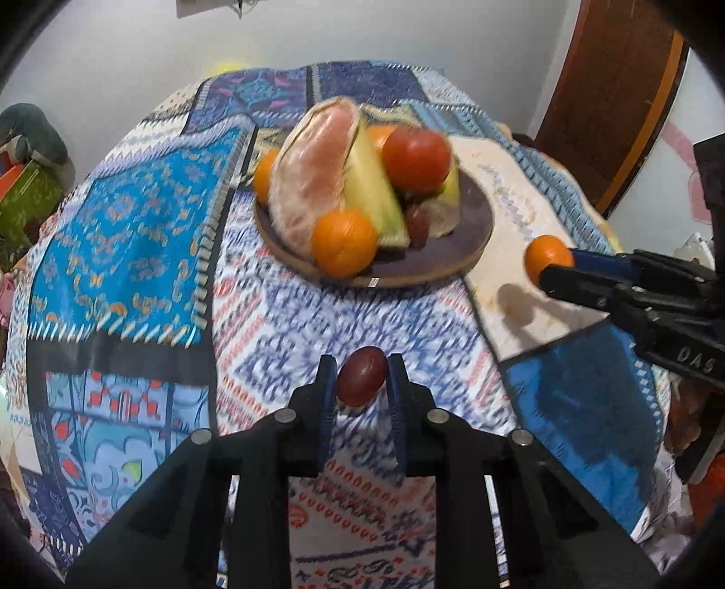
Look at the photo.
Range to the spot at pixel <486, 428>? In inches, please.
5.2in
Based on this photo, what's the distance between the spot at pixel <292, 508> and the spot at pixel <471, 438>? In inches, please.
3.9in
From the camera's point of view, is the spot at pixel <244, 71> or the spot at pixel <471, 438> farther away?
The spot at pixel <244, 71>
